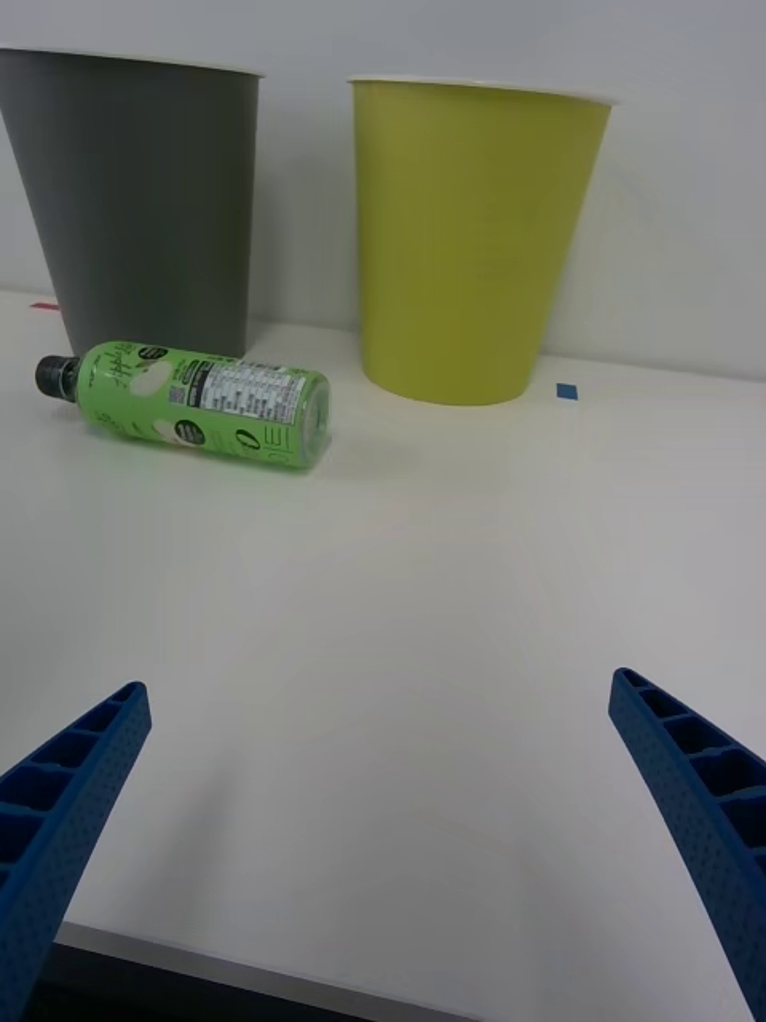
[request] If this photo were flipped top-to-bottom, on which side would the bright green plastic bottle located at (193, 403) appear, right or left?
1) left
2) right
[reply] 1)
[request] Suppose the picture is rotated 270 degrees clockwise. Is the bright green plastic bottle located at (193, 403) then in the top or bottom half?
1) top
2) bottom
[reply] 2)
